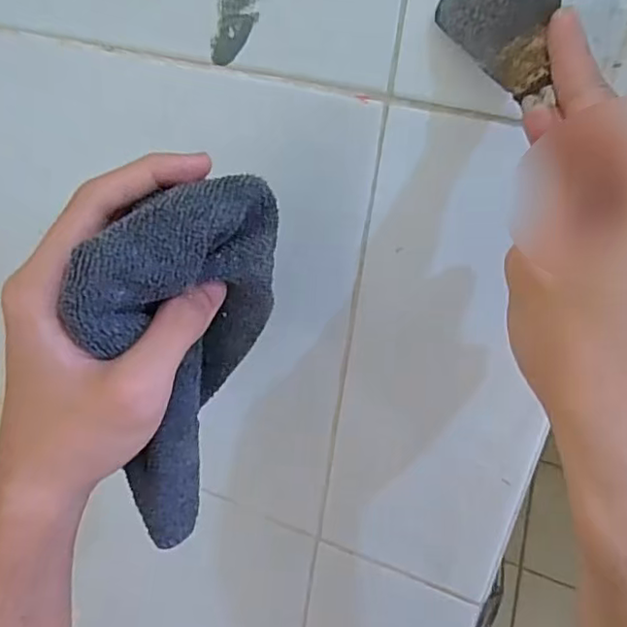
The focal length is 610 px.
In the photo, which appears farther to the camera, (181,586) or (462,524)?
(181,586)

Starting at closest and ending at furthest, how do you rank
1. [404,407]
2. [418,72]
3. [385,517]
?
[418,72] < [404,407] < [385,517]

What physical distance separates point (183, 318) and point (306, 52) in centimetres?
14.6

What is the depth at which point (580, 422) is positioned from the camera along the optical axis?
0.175 meters

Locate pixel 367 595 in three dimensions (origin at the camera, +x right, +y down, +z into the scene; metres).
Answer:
(0.038, 0.198, 0.426)

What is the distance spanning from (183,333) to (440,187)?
5.63 inches

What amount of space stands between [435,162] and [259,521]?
0.933ft

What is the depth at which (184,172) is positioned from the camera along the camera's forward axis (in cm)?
24.2

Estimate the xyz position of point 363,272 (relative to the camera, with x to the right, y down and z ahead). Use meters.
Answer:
(0.027, -0.022, 0.326)

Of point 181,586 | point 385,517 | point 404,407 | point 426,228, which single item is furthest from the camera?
point 181,586

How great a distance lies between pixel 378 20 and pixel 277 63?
0.054 meters

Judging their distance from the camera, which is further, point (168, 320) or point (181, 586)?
point (181, 586)

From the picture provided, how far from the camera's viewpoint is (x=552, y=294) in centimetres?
18.1

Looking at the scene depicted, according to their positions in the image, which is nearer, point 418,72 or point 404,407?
point 418,72

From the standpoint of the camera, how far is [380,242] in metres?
0.315

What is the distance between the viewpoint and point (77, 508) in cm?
25.1

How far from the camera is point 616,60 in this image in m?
0.242

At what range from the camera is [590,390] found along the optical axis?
17.3 cm

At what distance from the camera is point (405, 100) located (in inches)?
10.99

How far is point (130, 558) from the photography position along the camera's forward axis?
748 millimetres

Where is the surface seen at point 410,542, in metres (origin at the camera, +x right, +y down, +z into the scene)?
(0.062, 0.148, 0.392)

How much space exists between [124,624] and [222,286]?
640 millimetres

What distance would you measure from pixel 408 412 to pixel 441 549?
0.324 feet
